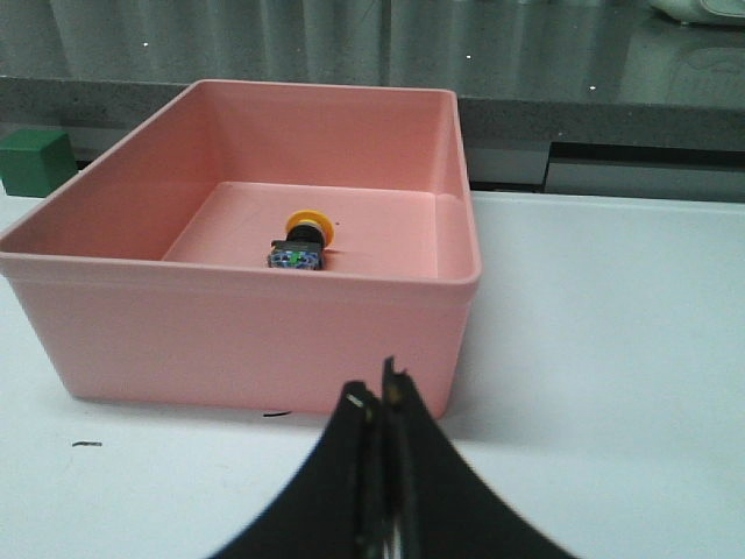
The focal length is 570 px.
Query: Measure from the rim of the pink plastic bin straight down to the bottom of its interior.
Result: ~0.101 metres
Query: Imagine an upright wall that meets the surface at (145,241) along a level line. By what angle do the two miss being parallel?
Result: ~2°
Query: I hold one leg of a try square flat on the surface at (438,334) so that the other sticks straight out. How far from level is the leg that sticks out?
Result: ~5°
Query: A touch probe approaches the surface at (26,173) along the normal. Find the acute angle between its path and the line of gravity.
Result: ~88°
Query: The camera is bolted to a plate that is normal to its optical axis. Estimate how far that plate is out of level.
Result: ~56°
